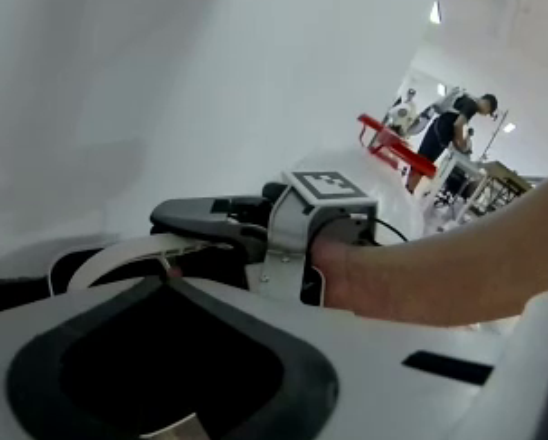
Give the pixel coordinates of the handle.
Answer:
(103, 261)

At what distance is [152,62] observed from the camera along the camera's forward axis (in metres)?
0.245

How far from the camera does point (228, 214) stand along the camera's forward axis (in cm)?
23.1

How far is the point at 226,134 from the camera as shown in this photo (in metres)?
0.424

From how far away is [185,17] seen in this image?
23.6cm

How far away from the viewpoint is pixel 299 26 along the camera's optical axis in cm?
38.2

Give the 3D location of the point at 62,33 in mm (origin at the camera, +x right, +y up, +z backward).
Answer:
(-176, 162, -151)

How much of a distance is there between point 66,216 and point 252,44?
0.358 meters

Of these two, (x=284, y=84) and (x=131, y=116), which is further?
(x=284, y=84)

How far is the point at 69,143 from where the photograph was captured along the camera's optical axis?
232mm

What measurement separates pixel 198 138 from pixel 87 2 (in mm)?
247

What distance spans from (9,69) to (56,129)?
0.083 m

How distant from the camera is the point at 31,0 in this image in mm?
111

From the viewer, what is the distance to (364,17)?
20.22 inches

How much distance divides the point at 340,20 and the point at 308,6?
0.393ft

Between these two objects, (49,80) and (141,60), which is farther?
(141,60)

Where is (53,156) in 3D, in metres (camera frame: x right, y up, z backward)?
(-0.237, 0.060, -0.226)

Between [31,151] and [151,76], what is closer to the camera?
[31,151]
